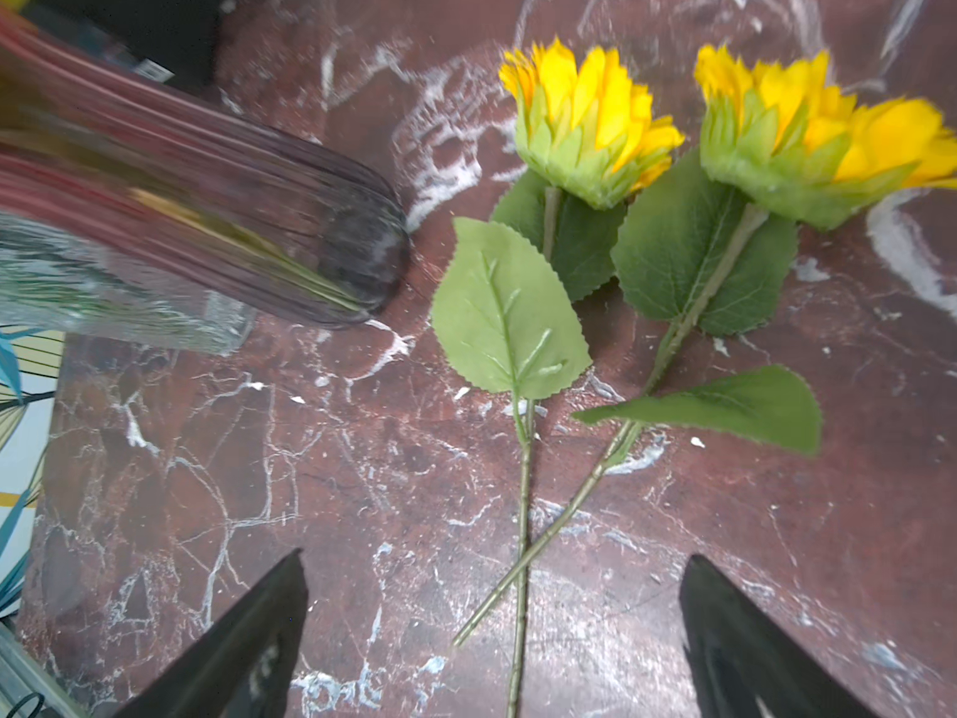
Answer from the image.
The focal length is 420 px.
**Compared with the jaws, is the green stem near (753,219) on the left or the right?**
Right!

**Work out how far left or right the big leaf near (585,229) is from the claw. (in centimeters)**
Just about 4.6 cm to the right.

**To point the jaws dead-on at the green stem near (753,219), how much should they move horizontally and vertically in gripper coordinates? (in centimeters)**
Move 10.1 cm to the right and 5.2 cm up.

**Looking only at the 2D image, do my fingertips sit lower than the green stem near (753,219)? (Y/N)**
Y.

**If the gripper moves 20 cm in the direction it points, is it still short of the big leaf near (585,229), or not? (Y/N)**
N

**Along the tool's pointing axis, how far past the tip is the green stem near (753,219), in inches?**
About 4.1 in along the axis.

